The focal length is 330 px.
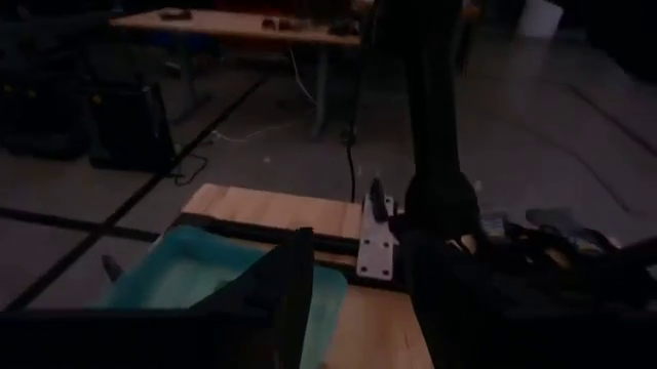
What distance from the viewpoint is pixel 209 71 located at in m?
3.901

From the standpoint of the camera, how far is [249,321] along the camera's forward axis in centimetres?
5.0

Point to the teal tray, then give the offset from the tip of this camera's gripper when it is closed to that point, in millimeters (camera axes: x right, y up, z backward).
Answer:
(195, 277), offset (-200, -106, -354)

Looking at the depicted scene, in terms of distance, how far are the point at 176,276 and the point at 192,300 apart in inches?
1.94

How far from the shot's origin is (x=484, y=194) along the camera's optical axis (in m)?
2.090

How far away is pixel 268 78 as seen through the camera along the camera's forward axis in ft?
12.355

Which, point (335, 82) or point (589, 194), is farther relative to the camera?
point (335, 82)

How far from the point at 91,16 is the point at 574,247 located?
3.781 meters

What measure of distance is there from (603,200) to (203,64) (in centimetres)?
407.9

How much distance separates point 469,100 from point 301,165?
6.742 ft

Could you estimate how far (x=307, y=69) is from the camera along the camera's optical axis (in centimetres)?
294.2

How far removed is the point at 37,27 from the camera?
8.478 ft

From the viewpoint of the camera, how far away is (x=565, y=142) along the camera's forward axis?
105.43 inches

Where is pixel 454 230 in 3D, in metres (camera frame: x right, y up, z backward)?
(0.140, -0.048, -0.375)

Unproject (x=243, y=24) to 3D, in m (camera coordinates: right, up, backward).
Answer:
(-0.676, 1.274, -2.563)

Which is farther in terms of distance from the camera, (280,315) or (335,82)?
(335,82)

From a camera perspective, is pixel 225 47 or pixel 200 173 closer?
pixel 200 173

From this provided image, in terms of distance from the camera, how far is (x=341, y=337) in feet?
1.332
